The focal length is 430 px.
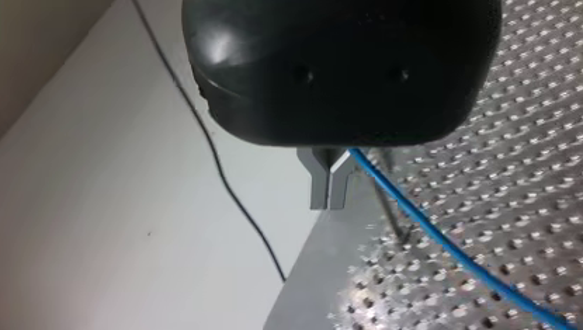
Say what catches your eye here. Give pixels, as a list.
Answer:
- cable [443,240]

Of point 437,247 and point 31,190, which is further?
point 31,190

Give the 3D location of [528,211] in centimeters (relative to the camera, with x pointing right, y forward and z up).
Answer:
(17.4, 31.2, -3.4)

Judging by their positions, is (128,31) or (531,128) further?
(128,31)

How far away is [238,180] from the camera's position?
1349mm

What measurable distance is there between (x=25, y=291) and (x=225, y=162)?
832mm

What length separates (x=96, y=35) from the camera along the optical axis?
2273mm

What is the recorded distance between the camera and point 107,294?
4.304ft

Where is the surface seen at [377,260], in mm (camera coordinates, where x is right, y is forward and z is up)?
(68, 335, -76)

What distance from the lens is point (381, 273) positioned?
1.077 ft

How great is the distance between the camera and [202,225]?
4.279 feet

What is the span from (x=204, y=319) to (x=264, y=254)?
232 mm

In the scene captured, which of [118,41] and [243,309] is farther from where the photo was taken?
[118,41]

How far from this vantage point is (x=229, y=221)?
1.27 metres

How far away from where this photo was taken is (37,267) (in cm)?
151.5

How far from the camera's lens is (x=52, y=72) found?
226.2 centimetres

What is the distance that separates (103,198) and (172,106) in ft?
1.43

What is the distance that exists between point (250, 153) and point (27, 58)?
1485 mm
